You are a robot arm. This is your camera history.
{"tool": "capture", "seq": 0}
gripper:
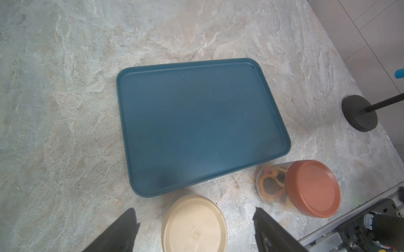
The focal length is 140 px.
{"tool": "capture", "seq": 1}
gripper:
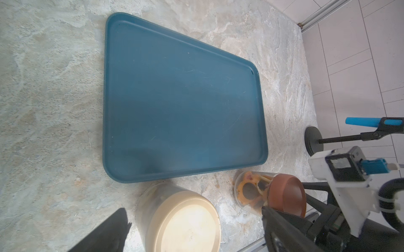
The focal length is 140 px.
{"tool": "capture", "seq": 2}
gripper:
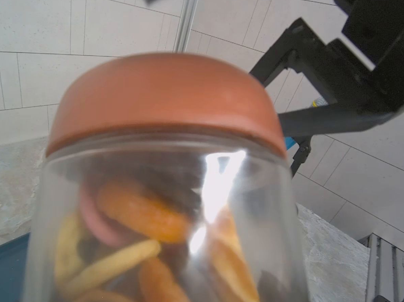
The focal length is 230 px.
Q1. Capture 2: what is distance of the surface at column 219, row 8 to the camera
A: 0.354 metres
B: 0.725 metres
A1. B

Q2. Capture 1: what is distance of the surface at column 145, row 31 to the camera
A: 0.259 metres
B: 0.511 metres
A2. A

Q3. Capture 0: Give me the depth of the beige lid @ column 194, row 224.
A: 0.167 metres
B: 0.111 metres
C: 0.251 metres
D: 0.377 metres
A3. A

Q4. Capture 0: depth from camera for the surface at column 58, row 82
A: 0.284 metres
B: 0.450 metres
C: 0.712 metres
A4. A

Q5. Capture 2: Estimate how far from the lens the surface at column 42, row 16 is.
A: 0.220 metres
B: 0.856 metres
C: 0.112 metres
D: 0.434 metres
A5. D

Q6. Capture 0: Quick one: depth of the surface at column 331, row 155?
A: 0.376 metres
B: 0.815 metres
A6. A

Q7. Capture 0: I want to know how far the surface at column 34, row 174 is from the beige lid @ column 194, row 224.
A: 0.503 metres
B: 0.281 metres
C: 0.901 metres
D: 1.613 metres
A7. B

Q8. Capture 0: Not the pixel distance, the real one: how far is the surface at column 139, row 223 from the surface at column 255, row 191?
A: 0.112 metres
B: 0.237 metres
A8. B

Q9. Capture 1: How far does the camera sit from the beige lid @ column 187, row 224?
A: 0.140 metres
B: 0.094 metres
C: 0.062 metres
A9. A

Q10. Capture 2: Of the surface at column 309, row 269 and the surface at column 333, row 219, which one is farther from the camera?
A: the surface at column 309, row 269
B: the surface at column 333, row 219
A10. B

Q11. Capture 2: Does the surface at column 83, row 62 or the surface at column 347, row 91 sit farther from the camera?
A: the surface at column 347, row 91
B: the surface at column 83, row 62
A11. B

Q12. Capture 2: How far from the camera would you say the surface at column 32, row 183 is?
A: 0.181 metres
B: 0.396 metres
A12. B

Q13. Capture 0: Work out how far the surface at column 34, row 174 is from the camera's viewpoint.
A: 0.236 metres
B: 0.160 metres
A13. A

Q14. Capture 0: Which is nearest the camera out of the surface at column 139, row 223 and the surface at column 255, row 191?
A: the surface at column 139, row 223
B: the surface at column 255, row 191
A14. A

